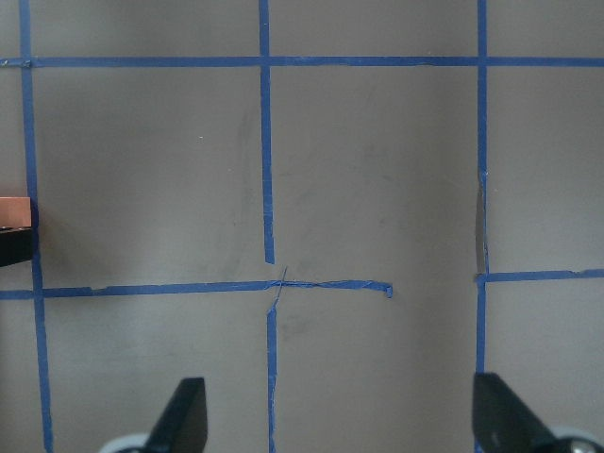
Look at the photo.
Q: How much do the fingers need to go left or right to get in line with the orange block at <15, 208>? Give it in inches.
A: left: 12.2 inches
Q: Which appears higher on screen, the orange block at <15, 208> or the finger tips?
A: the orange block at <15, 208>
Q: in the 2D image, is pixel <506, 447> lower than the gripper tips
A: yes
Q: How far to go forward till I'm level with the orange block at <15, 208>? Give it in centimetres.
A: 29.2 centimetres
